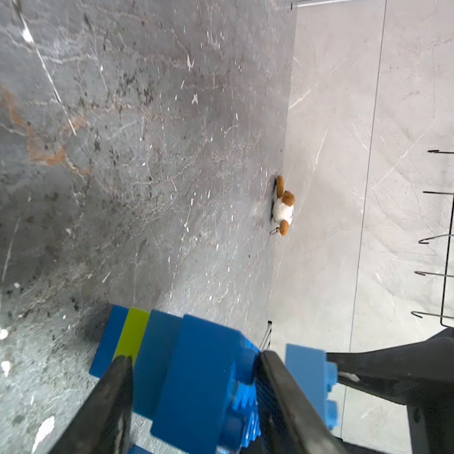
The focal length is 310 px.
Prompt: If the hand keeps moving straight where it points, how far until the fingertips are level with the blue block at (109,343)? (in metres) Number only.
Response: 0.042

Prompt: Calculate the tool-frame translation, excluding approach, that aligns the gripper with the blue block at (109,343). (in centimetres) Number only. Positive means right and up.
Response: -4.1, -3.7

